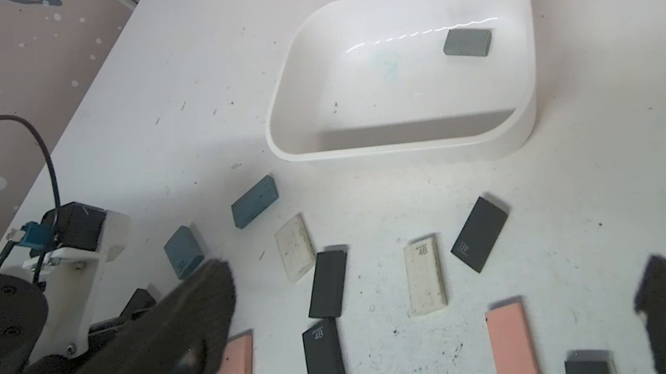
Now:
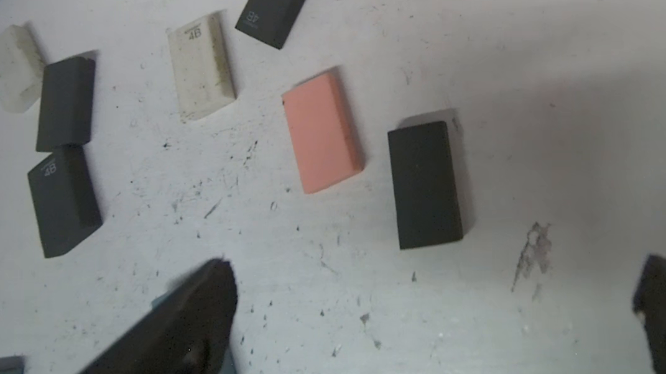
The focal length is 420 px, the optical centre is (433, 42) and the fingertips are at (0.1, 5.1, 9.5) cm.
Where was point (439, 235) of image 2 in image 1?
out of view
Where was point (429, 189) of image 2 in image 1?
out of view
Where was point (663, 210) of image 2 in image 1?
out of view
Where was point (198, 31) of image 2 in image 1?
[425, 249]
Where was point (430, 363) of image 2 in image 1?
out of view
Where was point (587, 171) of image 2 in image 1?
out of view
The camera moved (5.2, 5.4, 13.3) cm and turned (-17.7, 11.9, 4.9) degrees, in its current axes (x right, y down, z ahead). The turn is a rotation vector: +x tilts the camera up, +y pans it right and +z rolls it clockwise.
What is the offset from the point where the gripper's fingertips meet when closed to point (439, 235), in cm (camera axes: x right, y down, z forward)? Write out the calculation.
In image 1: out of view, so can't triangulate
Estimated depth ≈ 16.5 cm
Right of the camera ≈ 0.2 cm
Down from the camera ≈ 7.1 cm
Offset = (right, down, depth) − fingertips = (0.2, 7.1, 16.5) − (0.1, 5.1, 9.5) = (0.1, 2.0, 7.0) cm
Between the fingers? no
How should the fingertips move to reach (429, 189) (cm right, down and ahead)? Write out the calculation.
In image 1: out of view, so can't triangulate
Estimated depth ≈ 17.0 cm
Right of the camera ≈ -0.1 cm
Down from the camera ≈ 5.5 cm
Offset = (right, down, depth) − fingertips = (-0.1, 5.5, 17.0) − (0.1, 5.1, 9.5) = (-0.2, 0.4, 7.5) cm
Between the fingers? no
